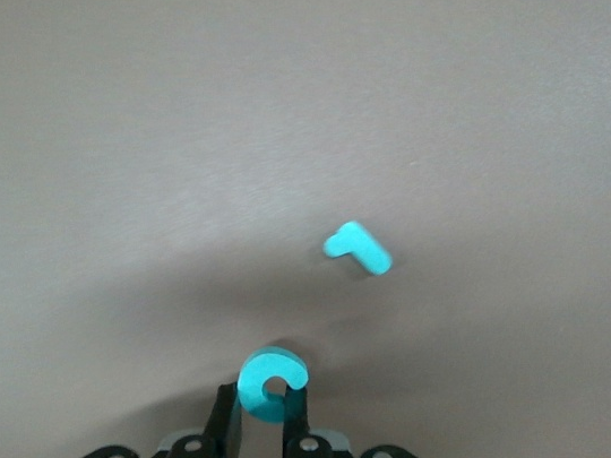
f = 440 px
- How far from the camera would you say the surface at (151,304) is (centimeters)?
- 17.6 cm.
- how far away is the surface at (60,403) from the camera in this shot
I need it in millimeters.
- 172 mm.
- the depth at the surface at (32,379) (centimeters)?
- 17.2 cm.
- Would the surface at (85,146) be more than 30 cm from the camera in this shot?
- No.
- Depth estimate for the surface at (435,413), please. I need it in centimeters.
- 18.4 cm.
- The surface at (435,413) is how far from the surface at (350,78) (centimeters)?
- 14.5 cm.
